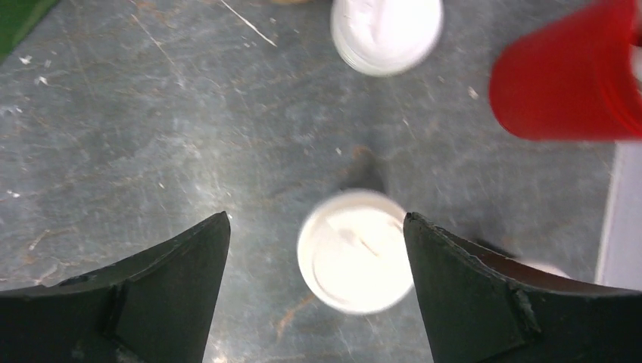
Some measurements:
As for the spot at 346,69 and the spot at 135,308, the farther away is the spot at 346,69.
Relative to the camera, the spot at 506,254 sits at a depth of 346 millimeters.
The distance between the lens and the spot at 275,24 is 318 millimeters.
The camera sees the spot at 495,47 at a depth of 315 millimeters.
